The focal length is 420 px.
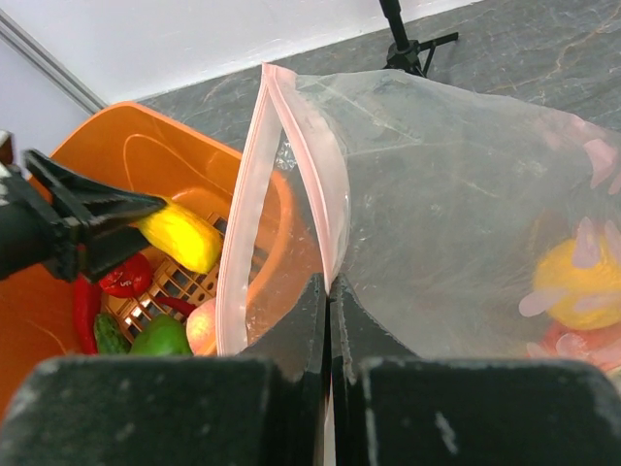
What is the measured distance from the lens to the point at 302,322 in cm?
9.8

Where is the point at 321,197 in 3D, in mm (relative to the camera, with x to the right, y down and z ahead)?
(4, -11, 135)

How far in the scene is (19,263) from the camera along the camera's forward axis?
34.9cm

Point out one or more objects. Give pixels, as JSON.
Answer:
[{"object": "zipper", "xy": [298, 155]}, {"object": "clear dotted zip-top bag", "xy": [506, 194]}]

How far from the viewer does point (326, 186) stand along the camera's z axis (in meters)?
0.137

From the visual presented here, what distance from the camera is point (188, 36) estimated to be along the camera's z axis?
0.751 meters

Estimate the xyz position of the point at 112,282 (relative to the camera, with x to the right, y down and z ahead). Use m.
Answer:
(-0.226, 0.057, 0.490)

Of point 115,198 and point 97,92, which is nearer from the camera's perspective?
point 115,198

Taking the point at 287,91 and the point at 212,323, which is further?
the point at 212,323

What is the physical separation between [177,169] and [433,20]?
0.413 m

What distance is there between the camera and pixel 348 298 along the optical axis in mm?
116

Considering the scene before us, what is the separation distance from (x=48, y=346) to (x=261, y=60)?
546mm

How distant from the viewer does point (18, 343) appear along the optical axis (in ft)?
1.394

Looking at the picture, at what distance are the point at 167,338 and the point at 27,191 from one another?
0.552ft

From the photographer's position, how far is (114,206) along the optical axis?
1.266 ft

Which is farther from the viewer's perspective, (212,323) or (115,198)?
(115,198)

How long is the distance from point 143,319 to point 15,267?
17.7 cm

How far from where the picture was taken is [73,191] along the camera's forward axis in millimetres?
380
